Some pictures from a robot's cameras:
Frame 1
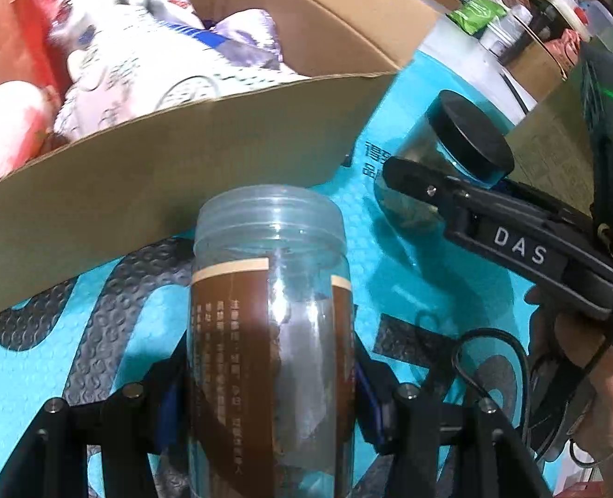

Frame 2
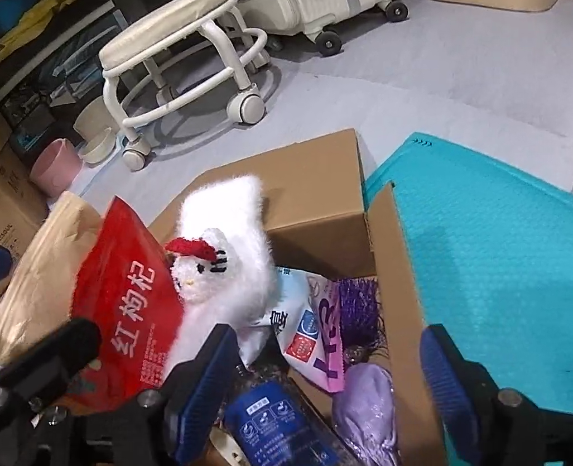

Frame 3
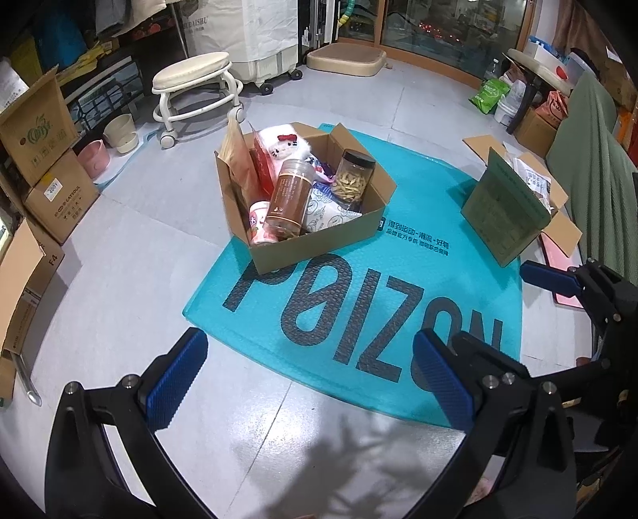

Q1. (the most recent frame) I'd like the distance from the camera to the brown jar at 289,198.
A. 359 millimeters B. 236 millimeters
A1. A.

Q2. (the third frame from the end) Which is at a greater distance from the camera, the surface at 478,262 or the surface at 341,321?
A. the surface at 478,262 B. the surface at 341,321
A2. A.

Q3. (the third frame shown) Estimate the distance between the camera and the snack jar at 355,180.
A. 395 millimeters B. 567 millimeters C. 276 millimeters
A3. A.

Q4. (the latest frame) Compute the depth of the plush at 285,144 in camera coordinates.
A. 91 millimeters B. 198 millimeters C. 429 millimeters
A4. C.

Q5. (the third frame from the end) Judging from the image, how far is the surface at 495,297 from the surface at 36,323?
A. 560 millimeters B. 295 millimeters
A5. B.

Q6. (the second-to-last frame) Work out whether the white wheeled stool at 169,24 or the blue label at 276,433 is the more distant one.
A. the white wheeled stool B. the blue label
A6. A.

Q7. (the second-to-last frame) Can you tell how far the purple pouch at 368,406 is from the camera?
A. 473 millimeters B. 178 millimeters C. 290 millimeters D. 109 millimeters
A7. B.

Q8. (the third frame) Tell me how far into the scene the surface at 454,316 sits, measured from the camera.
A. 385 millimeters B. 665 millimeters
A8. A.

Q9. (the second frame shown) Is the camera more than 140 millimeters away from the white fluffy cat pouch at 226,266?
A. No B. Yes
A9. B.

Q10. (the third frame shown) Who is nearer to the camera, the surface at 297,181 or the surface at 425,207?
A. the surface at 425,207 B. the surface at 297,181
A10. B.

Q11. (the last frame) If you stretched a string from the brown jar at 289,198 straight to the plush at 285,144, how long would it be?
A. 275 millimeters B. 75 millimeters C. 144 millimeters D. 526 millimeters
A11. C.

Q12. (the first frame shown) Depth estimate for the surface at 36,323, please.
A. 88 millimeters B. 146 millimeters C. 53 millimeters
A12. A.

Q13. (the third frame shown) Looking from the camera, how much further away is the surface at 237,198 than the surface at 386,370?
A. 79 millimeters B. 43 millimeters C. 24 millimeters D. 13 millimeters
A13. A.

